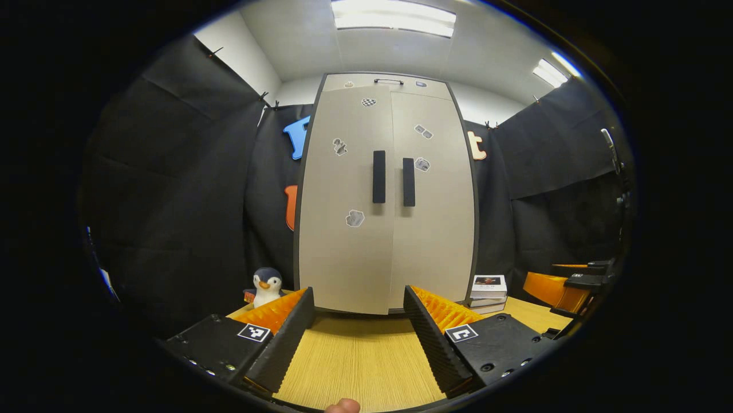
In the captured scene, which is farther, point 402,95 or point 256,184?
point 256,184

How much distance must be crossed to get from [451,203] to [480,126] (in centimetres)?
113.9

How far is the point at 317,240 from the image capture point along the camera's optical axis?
16.47 inches

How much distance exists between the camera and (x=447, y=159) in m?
0.454

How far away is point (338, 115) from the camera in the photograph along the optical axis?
45.8cm

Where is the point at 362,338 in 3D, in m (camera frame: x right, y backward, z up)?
(-0.006, -0.414, -0.437)

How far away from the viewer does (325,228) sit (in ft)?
1.376

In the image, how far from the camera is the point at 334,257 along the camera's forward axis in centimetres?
40.3

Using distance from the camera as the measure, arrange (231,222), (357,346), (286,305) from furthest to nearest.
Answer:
(231,222), (357,346), (286,305)

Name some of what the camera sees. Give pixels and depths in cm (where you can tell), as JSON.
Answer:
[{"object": "bare wooden table", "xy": [358, 367]}, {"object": "shoe cabinet", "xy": [386, 194], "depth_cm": 39.8}]

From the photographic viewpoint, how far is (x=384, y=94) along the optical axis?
0.427 metres

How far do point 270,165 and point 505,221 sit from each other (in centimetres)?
158.2

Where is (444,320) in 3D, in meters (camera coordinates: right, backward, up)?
(0.050, -0.087, -0.080)

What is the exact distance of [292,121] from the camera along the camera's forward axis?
102.7 cm

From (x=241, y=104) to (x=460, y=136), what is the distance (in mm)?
1175

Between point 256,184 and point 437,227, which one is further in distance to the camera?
point 256,184

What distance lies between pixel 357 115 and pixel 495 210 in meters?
1.087

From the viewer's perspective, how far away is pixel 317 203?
0.434 m
